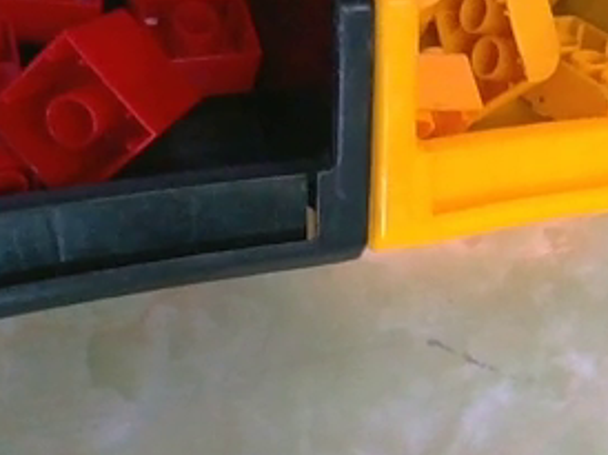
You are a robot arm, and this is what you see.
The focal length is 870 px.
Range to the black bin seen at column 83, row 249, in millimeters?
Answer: The depth is 203 millimeters.
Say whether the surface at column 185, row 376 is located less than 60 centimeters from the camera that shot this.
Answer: yes
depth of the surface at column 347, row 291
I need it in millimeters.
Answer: Looks like 253 millimeters.
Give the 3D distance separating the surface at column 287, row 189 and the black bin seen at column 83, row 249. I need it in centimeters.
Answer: roughly 5.0 centimeters
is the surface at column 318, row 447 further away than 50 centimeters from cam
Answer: no
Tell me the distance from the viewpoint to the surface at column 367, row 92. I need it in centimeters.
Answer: Looks like 20.6 centimeters.
